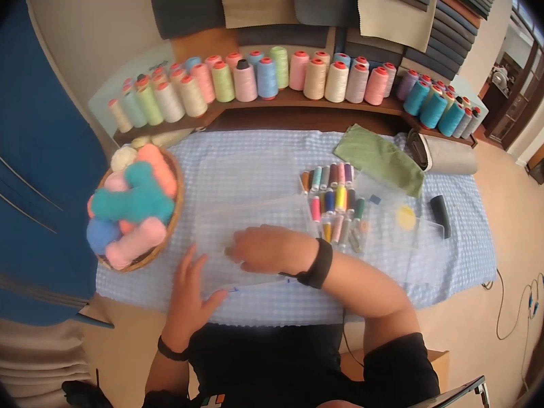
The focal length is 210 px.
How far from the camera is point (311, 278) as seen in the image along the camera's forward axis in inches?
10.38

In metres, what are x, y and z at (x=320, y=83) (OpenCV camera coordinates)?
(0.120, -0.294, 0.444)

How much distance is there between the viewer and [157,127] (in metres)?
0.480

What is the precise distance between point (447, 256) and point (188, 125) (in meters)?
0.736

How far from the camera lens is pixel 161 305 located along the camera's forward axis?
362 millimetres

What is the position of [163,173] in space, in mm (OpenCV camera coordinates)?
(-232, -66, 402)

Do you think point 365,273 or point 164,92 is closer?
point 365,273

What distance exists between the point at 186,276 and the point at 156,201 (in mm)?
149

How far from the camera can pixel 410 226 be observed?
419 millimetres

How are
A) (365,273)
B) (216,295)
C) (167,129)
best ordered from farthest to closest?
(167,129)
(216,295)
(365,273)

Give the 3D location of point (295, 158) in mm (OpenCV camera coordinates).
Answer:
(59, -113, 516)

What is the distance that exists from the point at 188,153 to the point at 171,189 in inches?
6.99

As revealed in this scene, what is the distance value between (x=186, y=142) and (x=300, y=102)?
0.334 metres

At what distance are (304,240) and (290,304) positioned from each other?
0.538 ft

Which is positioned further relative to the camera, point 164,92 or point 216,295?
point 164,92

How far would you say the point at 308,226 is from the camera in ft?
1.434

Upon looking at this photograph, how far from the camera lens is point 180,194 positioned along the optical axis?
398mm

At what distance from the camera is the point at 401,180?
448mm

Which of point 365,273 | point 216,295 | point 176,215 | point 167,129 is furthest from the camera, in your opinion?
point 167,129

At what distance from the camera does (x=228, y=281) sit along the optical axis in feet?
1.292

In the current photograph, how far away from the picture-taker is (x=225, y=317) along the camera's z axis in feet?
1.205

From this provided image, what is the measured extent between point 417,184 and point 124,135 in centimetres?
79.7
